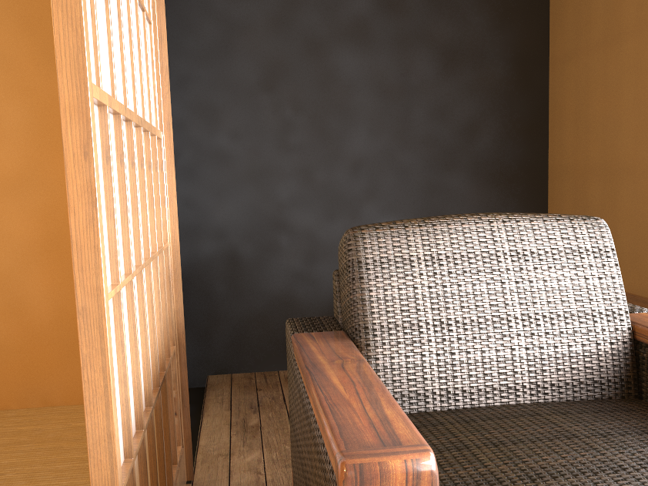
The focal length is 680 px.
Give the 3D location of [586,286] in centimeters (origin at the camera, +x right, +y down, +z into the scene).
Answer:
(57, 9, 150)

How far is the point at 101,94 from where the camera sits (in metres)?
1.02

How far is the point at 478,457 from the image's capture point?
1.10 m

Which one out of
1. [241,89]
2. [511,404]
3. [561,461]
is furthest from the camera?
[241,89]

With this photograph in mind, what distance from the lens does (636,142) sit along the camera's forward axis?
2501mm

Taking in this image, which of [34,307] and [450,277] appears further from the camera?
[34,307]

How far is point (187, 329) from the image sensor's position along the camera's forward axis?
305cm

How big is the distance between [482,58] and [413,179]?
619 mm

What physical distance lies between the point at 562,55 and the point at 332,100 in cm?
102

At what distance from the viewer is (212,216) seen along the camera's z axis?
302cm

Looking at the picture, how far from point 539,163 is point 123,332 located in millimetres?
2532

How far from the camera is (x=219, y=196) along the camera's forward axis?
9.91 feet

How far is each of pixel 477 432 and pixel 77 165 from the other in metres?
0.81

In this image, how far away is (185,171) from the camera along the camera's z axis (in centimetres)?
299

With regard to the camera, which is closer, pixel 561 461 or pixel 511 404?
pixel 561 461

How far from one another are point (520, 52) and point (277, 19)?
1.11 meters

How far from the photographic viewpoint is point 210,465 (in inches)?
82.0

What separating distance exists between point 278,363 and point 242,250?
548 mm

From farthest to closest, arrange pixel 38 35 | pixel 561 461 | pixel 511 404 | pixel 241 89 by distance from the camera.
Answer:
pixel 241 89, pixel 38 35, pixel 511 404, pixel 561 461

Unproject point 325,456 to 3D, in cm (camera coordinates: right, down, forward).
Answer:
(0, 30, 96)

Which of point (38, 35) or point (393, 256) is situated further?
point (38, 35)

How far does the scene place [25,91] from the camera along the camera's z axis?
259 centimetres

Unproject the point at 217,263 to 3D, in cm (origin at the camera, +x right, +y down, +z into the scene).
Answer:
(-48, 9, 305)
